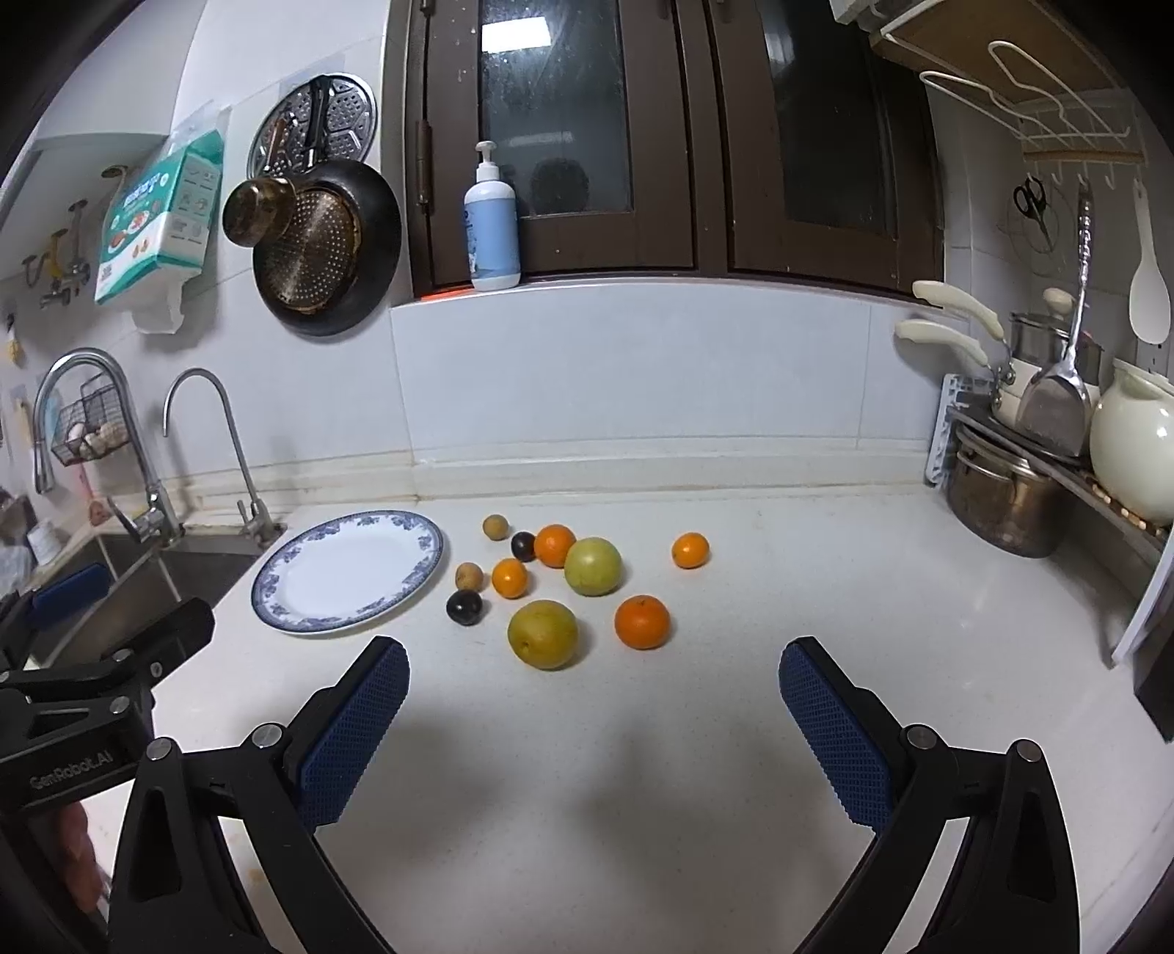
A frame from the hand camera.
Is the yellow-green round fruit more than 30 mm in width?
Yes
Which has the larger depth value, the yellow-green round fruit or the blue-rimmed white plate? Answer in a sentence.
That would be the blue-rimmed white plate.
